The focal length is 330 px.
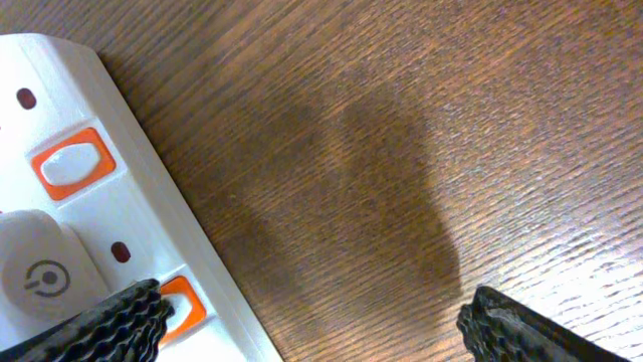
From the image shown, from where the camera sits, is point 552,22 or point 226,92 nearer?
point 552,22

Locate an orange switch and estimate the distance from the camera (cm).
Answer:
(182, 303), 10.1 cm

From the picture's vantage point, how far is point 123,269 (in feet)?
0.322

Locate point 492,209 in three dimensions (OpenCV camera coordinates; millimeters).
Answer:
(55, 9, 102)

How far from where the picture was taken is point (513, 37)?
9.5cm

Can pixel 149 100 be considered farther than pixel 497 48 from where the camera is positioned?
Yes

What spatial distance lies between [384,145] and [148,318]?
0.085 meters

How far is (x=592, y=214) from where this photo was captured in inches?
3.80

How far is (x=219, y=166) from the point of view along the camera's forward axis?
11.9cm

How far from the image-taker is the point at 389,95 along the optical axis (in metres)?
0.105

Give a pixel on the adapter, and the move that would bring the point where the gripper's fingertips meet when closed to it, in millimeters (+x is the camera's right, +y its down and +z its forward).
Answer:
[40, 277], offset (-67, -12, -17)

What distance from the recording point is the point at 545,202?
0.099 meters

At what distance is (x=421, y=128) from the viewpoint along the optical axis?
104 mm

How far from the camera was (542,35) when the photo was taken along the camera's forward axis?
3.70 inches

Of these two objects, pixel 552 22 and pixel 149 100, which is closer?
pixel 552 22

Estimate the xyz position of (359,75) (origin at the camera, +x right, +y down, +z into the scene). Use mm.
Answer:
(13, -34, 106)

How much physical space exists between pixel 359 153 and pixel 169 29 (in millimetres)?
82
